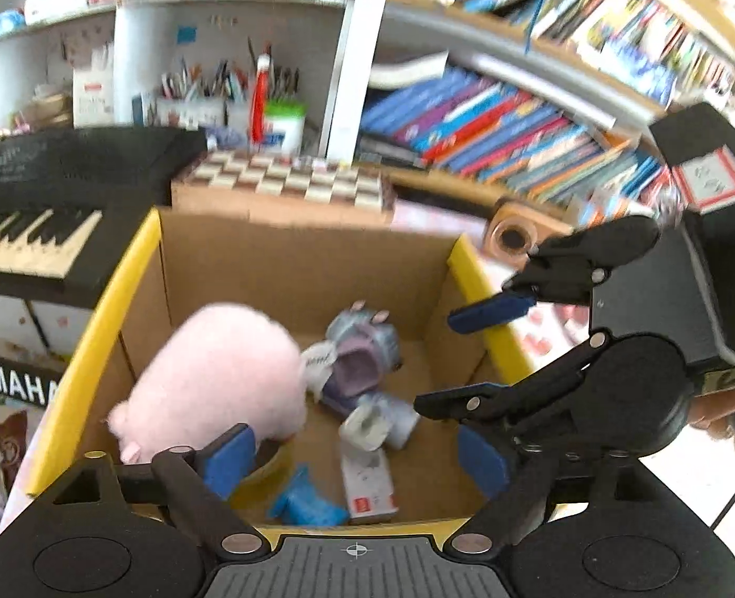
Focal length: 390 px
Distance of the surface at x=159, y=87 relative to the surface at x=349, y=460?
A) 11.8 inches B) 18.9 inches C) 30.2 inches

C

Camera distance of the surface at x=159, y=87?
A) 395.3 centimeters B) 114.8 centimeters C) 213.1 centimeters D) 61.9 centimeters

D

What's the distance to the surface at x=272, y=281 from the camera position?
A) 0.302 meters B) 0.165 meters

A

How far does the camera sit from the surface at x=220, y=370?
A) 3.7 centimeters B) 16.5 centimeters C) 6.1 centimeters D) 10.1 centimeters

B

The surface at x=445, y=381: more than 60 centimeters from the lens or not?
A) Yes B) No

B

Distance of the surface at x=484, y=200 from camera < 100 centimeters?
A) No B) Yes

B

